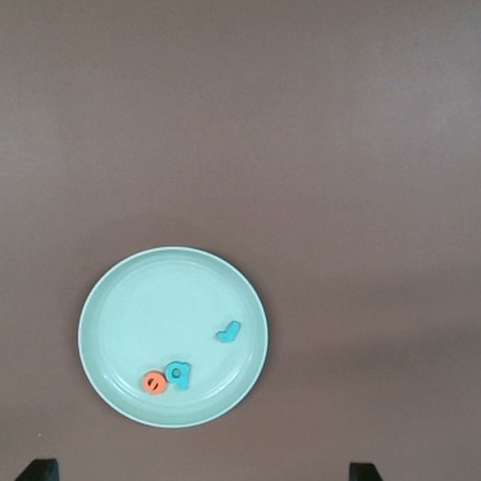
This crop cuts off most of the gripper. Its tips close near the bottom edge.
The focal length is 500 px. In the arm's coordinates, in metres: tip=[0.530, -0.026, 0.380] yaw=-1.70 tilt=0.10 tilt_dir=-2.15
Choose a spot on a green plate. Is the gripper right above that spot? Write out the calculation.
Green plate: at (128, 298)
Spot straight below the gripper: (195, 293)
Error right in the picture ≈ -0.071 m
Error up in the picture ≈ -0.004 m
Picture right, in the arm's axes = (cos(yaw), sin(yaw)) = (cos(-1.70), sin(-1.70)) = (-0.129, -0.992)
Picture up, in the arm's axes = (-sin(yaw), cos(yaw)) = (0.992, -0.129)
Move = error right · picture right + error up · picture up = -0.071 · (-0.129, -0.992) + (-0.004) · (0.992, -0.129) = (0.005, 0.071) m
New position = tip + move = (0.530, -0.026) + (0.005, 0.071) = (0.535, 0.045) m
Distance to move = √(0.005² + 0.071²) = 0.071 m
Lined up (within 0.02 m)? 0.071 ≥ 0.02, so no
